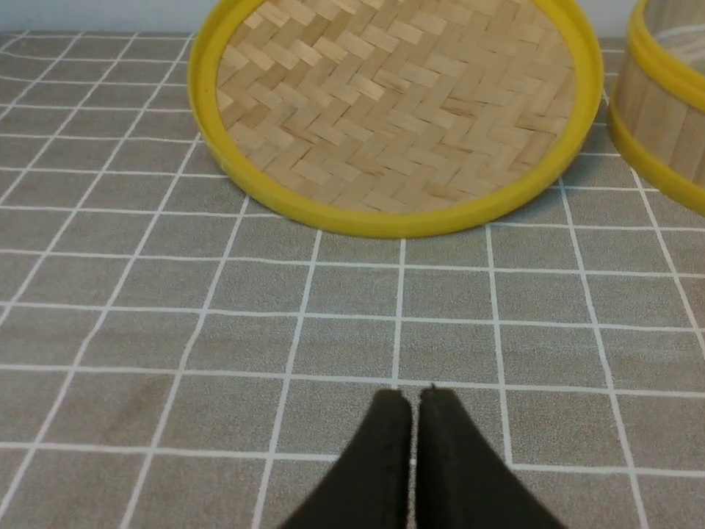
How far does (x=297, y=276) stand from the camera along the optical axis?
1.141ft

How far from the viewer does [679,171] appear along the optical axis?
0.377 metres

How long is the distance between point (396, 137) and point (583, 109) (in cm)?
11.6

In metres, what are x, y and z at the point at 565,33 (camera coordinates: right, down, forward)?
(0.141, -0.154, 0.436)

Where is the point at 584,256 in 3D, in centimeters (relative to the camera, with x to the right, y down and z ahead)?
(12.5, -0.4, 35.1)

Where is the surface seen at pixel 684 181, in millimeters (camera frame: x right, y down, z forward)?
(193, -48, 375)

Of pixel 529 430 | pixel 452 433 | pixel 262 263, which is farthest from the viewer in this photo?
pixel 262 263

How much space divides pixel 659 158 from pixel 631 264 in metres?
0.083

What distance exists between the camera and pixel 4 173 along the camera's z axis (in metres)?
0.431

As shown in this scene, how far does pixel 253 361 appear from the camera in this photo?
12.01 inches

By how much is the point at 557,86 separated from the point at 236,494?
313mm

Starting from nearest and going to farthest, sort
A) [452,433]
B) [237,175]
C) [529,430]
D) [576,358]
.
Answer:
1. [452,433]
2. [529,430]
3. [576,358]
4. [237,175]

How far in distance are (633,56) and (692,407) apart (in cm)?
22.6

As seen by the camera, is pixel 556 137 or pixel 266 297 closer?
pixel 266 297

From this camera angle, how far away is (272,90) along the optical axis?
43.8 cm

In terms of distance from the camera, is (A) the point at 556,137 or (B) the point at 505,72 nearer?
(A) the point at 556,137

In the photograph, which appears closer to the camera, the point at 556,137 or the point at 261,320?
the point at 261,320

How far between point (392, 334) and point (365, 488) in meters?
0.234

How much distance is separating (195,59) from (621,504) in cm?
35.3

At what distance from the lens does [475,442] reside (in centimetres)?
9.3

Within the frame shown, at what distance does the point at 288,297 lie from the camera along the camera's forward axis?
33.7 cm

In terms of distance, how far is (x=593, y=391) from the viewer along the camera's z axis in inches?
11.16

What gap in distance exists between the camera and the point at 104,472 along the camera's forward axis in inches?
10.46
